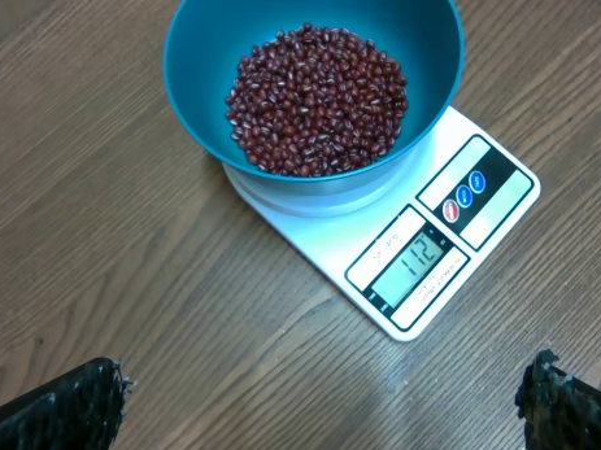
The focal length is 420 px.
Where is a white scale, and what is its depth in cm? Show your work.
Pixel: (399, 235)
Opposite edges: (311, 261), (451, 109)
Apparent span = √((451 − 311)² + (261 − 109)²) = 207 px
Actual span ≈ 14.9 cm
Depth = focal length × actual span ÷ apparent span = 420 × 14.9 ÷ 207 = 30.2 cm
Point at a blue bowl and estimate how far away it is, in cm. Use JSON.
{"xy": [413, 30], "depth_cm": 27.3}
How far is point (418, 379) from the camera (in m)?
0.274
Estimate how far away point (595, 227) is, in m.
0.297
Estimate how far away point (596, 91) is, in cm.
32.8
